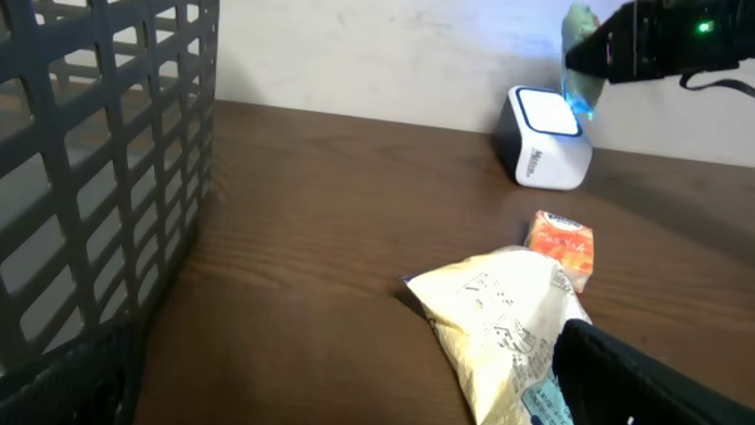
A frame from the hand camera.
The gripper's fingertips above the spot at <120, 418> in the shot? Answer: yes
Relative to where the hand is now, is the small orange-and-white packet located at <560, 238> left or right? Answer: right
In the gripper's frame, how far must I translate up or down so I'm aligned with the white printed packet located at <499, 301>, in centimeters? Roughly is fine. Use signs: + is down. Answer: 10
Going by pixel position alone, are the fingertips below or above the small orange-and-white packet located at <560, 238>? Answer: below
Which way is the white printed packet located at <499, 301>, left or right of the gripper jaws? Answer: right
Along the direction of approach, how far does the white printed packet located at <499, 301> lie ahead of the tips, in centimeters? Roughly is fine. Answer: 14
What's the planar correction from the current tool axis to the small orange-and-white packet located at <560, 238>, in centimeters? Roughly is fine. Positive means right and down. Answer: (17, 11)
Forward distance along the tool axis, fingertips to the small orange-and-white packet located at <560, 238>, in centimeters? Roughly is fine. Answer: 23
